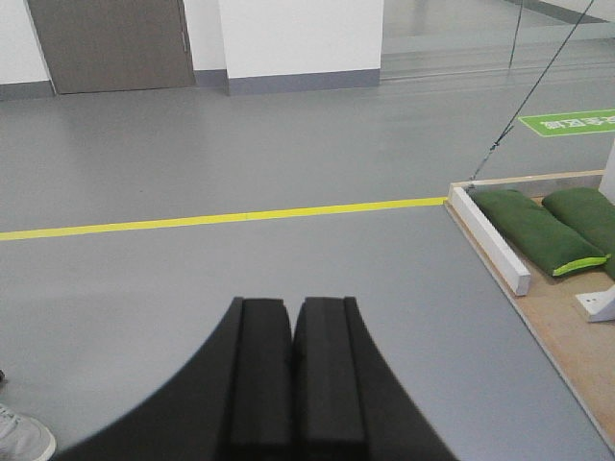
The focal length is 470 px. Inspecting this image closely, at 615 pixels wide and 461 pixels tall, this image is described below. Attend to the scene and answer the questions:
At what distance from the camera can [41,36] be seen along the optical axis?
2.946 m

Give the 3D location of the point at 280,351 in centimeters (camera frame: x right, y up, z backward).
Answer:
(-0.4, -3.4, -11.4)

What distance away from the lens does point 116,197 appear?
6.457 feet

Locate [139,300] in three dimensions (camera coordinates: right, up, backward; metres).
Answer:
(-0.466, -0.272, -1.424)

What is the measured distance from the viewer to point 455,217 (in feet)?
5.597

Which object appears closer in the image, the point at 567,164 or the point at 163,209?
the point at 163,209

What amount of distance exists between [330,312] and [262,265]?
141.0 centimetres

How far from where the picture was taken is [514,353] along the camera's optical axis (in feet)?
3.909

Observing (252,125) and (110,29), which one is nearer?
(252,125)

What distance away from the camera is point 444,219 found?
1.705 metres

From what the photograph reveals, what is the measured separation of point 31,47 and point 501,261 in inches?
116.89

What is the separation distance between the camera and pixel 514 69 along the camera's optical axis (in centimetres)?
309.7

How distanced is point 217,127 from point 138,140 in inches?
16.11

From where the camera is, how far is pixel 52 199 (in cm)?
198.0

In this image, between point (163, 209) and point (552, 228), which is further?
point (163, 209)

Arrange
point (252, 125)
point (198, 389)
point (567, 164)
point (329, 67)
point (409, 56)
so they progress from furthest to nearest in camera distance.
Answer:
1. point (409, 56)
2. point (329, 67)
3. point (252, 125)
4. point (567, 164)
5. point (198, 389)

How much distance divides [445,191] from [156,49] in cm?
209.9

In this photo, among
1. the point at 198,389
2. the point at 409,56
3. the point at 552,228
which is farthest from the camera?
the point at 409,56

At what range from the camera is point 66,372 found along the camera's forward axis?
1.212 m

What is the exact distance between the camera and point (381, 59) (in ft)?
10.131

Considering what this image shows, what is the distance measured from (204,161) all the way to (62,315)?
1.003 m

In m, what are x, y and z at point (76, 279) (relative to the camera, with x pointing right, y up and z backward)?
(-0.698, -0.226, -1.521)

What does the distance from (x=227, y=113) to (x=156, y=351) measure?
172.9 cm
